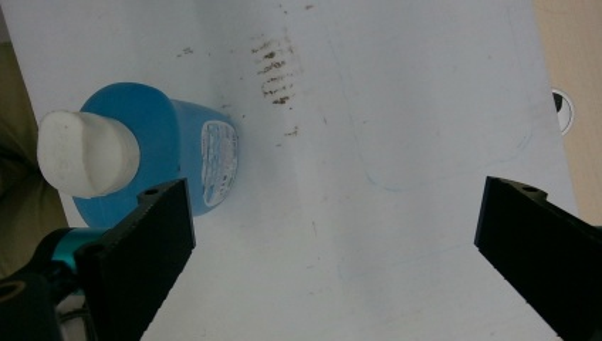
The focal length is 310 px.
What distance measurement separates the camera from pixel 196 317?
31.6 centimetres

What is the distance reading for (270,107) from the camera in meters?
0.305

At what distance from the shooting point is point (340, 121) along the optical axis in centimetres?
30.6

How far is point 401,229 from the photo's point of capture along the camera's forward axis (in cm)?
31.3

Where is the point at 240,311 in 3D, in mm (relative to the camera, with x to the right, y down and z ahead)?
(-61, 145, 316)

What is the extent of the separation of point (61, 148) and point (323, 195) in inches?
9.10

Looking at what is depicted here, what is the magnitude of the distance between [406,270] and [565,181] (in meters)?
0.185

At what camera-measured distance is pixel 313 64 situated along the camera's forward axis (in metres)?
0.303

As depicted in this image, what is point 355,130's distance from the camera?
0.307 meters

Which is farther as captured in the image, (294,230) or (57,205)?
(57,205)

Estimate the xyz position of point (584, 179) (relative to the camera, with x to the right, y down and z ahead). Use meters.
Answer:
(0.303, 0.010, 0.327)

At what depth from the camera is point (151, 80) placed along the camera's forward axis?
0.302 meters

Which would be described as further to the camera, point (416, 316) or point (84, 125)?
point (416, 316)

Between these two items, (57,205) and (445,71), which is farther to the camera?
(57,205)

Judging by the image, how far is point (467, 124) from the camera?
308 mm

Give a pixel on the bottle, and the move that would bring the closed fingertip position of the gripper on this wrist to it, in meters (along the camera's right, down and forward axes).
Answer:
(163, 142), offset (-0.073, -0.019, 0.031)

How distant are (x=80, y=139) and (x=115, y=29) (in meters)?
0.252

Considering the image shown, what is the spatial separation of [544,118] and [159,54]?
388mm
